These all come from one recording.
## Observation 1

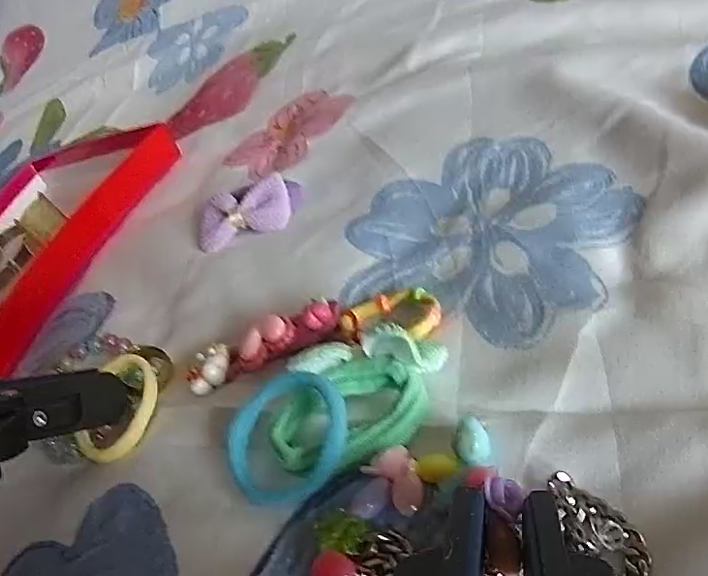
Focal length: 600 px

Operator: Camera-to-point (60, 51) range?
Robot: 0.659m.
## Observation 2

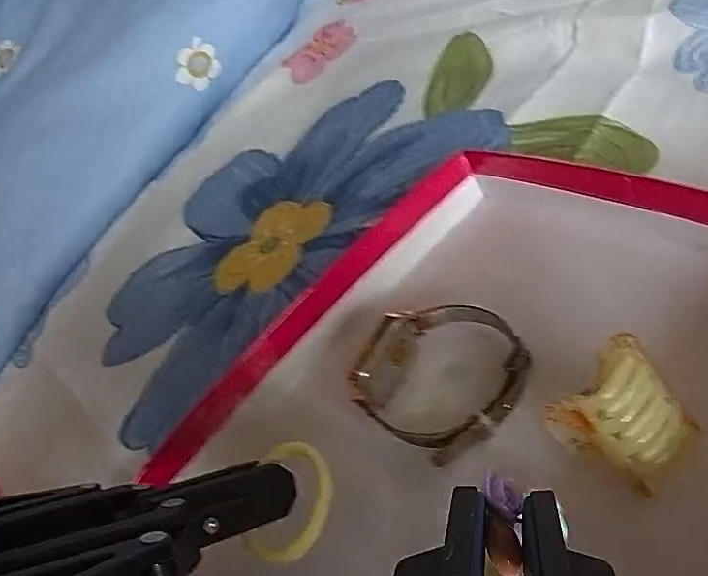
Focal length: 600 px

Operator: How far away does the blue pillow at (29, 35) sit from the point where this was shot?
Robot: 0.613m.
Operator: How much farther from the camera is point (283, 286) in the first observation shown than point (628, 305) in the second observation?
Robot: 0.038m.
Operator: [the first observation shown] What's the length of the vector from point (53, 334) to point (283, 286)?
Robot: 0.145m.
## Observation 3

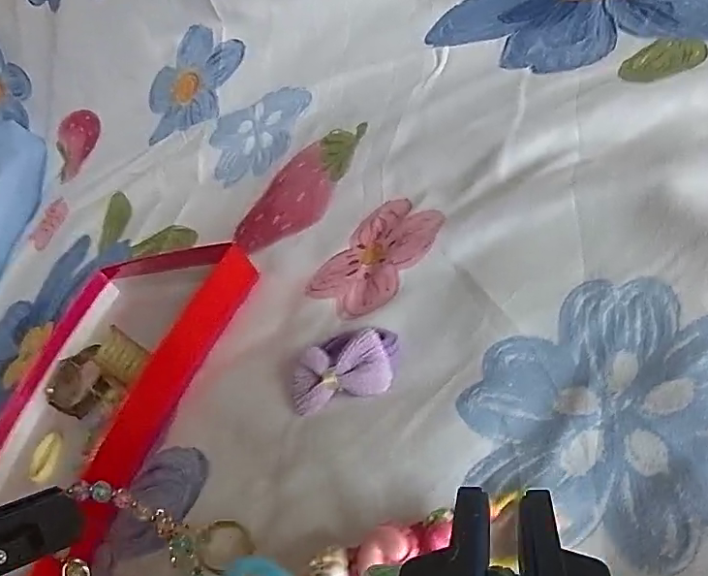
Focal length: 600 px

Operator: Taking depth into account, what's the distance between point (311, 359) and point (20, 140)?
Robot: 0.760m.
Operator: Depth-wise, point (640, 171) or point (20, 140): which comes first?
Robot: Point (640, 171).
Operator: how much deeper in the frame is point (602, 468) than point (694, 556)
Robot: 0.037m.
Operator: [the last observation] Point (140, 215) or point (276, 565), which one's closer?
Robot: Point (276, 565).
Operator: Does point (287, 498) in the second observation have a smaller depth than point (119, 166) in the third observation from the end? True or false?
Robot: True.
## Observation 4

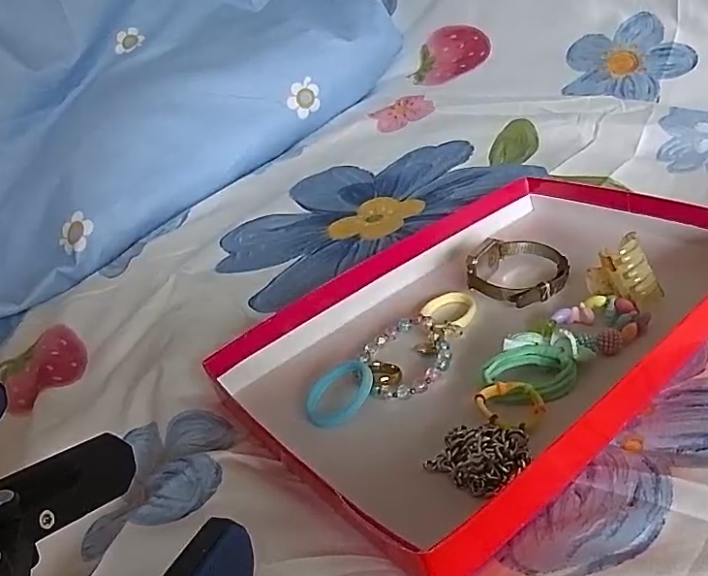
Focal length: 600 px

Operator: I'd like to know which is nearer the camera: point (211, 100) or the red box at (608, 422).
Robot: The red box at (608, 422).
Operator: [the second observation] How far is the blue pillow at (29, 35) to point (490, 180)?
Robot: 0.639m.
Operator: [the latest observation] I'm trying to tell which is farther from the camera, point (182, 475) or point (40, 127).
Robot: Point (40, 127).
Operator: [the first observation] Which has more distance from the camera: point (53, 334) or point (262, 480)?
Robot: Point (53, 334).
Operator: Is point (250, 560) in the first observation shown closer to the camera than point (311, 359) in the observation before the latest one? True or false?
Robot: True.
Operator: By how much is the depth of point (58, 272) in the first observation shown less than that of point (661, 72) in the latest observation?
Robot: 0.215m.
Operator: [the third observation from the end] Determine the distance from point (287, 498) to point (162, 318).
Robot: 0.216m.
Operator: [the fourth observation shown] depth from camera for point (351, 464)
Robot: 0.270m.
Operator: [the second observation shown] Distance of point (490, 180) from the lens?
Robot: 0.280m.
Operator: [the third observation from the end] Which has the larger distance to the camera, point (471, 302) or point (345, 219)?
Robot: Point (345, 219).
